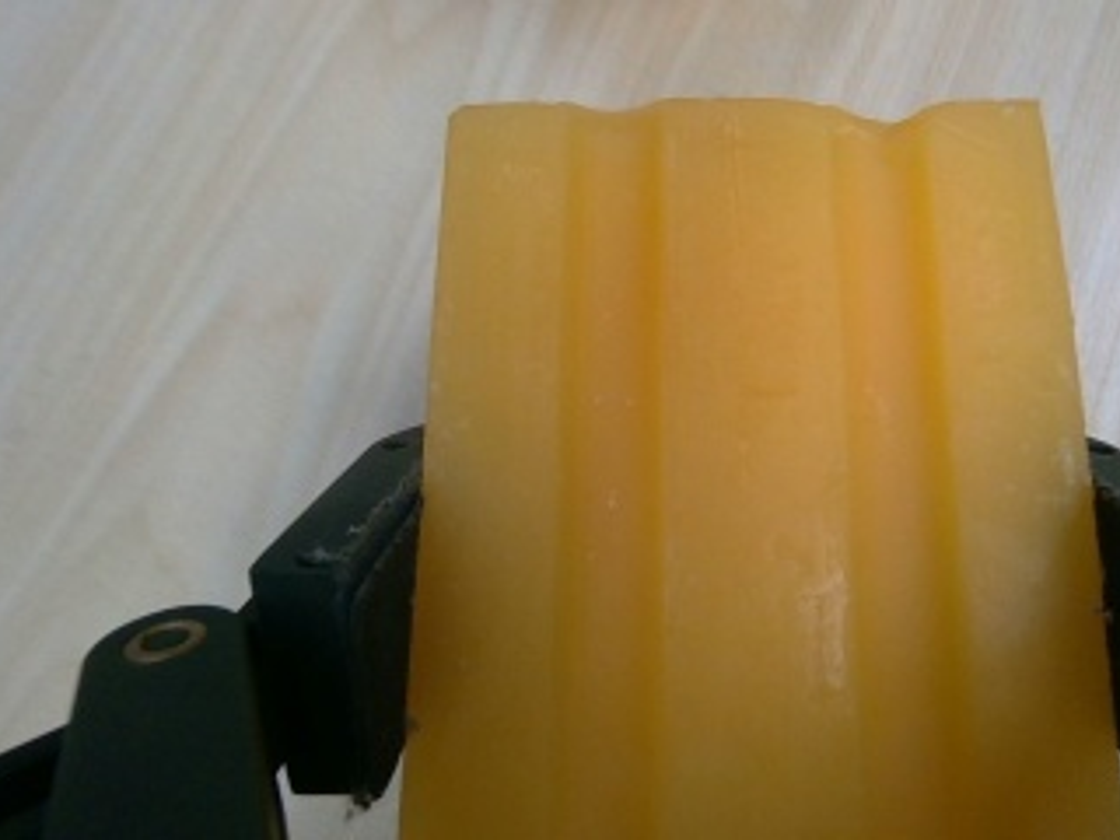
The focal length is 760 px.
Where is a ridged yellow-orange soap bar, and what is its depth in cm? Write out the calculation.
Pixel: (757, 586)
Edge pixels: (425, 470), (1086, 470)
Apparent size = 1086 - 425 = 661 px
Physical size ~ 6.8 cm
Distance = focal length * physical size / apparent size = 760 * 6.8 / 661 = 7.8 cm
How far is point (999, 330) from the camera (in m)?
0.080
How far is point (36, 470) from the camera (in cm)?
15.5
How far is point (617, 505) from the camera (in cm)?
7.7
